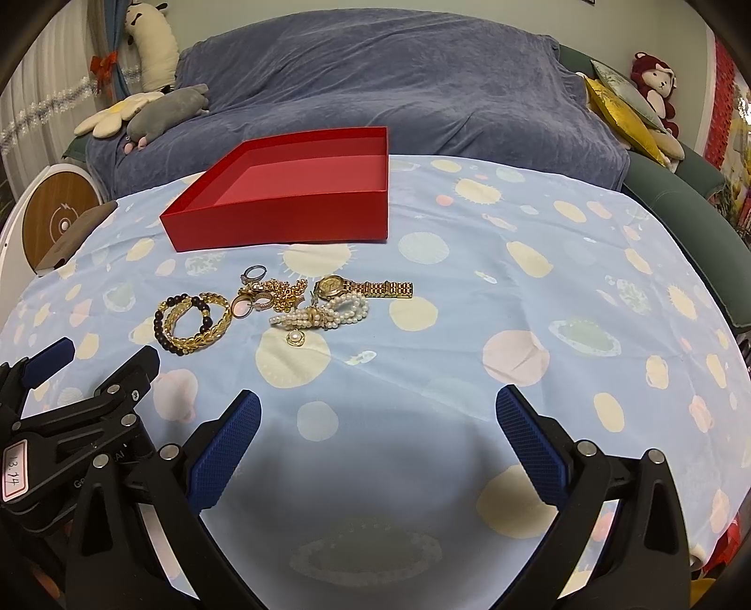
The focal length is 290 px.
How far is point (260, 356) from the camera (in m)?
0.182
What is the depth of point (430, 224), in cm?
28.3
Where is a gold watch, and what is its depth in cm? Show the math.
Position in the image: (329, 286)
Endpoints: (314, 288), (412, 285)
Size in the image = sqrt((412 - 314)^2 + (288 - 285)^2) = 98 px
Physical size: about 7.6 cm
Distance = focal length * physical size / size in the image = 290 * 7.6 / 98 = 22.5 cm
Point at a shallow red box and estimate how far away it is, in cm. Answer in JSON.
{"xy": [319, 185], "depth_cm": 34.7}
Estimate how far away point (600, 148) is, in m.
0.702
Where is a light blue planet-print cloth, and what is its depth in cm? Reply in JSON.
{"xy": [379, 488], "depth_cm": 12.8}
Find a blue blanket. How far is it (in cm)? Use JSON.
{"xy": [455, 85], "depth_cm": 89.3}
